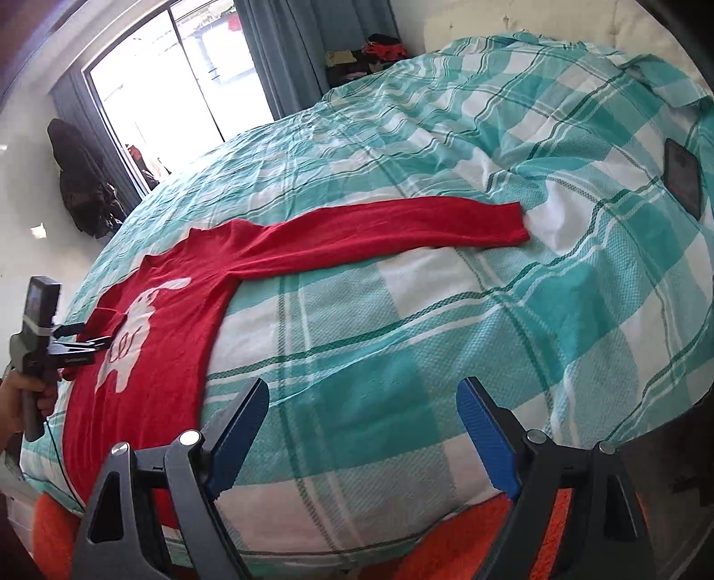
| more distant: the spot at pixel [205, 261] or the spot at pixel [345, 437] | spot at pixel [205, 261] |
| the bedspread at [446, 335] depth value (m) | 0.185 |
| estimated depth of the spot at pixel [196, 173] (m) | 0.898 |
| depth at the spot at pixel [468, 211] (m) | 0.274 |
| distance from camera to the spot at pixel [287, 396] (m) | 0.185 |
